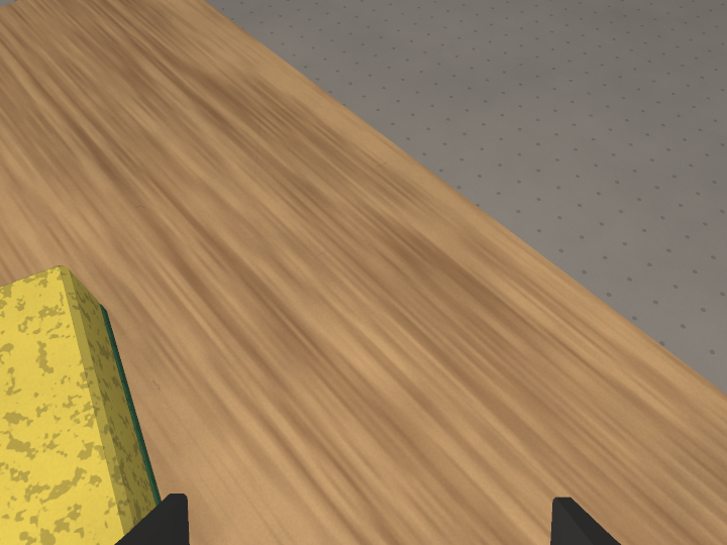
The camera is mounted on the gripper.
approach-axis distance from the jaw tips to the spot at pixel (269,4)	208 millimeters
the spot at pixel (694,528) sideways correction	right by 100 millimeters
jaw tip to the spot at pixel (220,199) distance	150 millimeters
